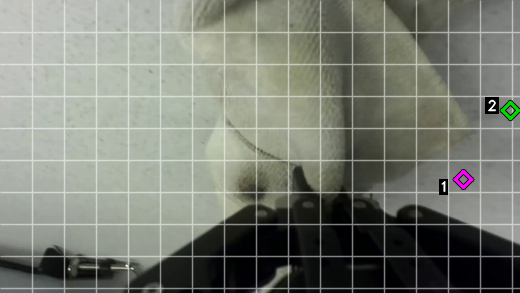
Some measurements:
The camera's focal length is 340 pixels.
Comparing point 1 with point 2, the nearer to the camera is point 2.
